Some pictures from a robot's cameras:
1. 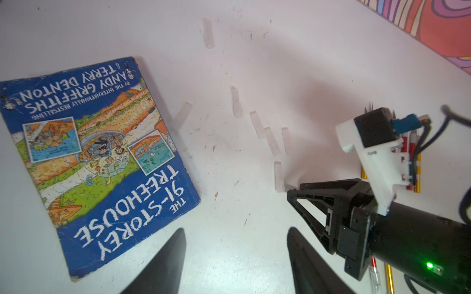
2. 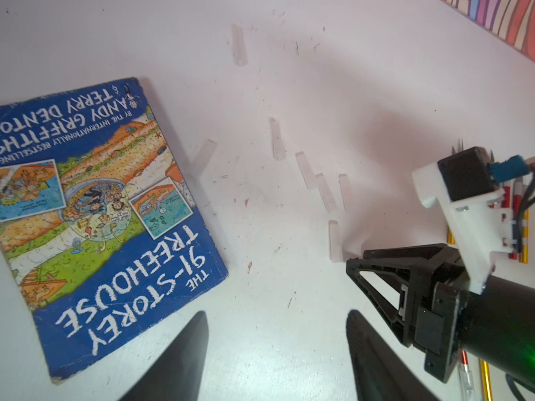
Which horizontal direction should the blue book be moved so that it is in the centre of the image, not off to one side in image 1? Right
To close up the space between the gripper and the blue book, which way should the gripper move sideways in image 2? Left
